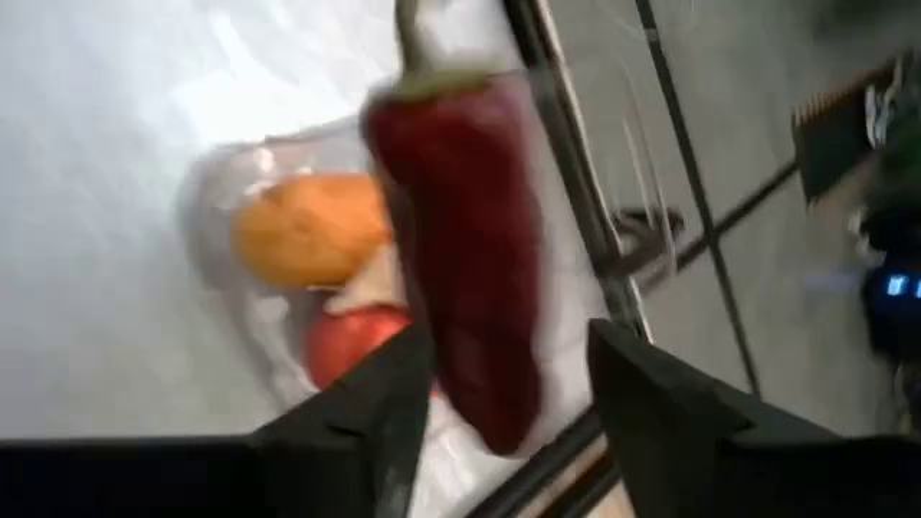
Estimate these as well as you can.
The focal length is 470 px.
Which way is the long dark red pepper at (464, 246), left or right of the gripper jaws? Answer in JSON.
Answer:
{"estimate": "left"}
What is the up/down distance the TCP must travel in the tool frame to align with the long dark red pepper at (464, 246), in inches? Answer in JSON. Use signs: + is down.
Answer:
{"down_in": -0.9}
